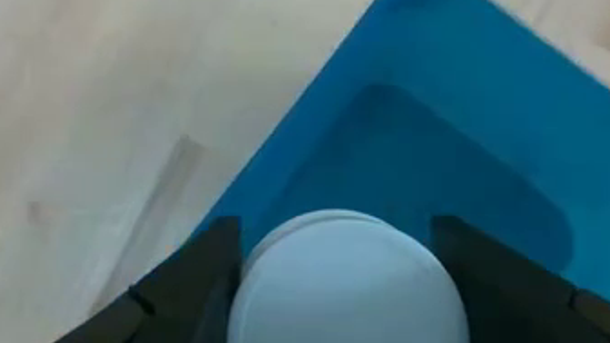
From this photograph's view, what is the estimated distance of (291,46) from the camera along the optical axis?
23.5 cm

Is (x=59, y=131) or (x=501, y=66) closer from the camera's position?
(x=501, y=66)

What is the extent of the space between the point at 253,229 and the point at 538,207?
4.34 inches

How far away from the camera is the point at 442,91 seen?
228mm

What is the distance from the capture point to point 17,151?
21.5 centimetres

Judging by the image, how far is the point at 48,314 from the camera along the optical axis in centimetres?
20.6

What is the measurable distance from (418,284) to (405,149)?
15.3 cm

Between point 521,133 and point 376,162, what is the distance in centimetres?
5.4

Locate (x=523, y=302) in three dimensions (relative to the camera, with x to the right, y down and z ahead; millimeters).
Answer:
(26, 16, 72)

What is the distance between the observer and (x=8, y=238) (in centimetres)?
20.9

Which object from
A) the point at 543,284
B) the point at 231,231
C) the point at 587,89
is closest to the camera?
the point at 543,284

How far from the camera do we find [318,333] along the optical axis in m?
0.079

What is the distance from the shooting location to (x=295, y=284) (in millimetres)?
79

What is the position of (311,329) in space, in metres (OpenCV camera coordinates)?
(0.001, 0.021, 0.079)

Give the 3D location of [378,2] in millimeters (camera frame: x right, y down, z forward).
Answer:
(22, -50, 173)

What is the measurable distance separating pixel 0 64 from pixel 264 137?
0.104m

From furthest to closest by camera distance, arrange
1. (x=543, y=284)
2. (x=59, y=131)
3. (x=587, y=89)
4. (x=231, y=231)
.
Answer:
(x=59, y=131) → (x=587, y=89) → (x=231, y=231) → (x=543, y=284)

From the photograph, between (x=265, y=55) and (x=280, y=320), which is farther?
(x=265, y=55)

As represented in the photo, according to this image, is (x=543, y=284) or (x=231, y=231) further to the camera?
(x=231, y=231)

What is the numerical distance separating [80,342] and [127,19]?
189 millimetres

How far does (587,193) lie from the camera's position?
0.736ft

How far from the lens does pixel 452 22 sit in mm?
192

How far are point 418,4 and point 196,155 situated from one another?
0.097 meters
